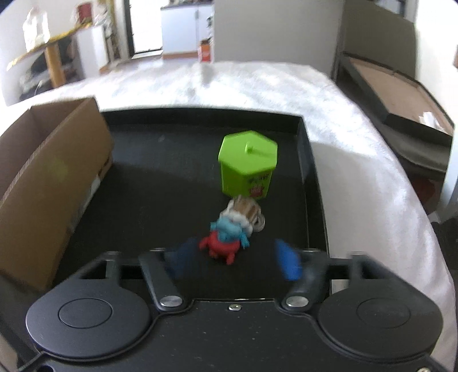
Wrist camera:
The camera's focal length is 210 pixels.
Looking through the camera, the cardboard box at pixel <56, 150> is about 12.7 cm away.
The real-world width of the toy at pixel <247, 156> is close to 4.4 cm.
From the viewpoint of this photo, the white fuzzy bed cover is 18.4 cm away.
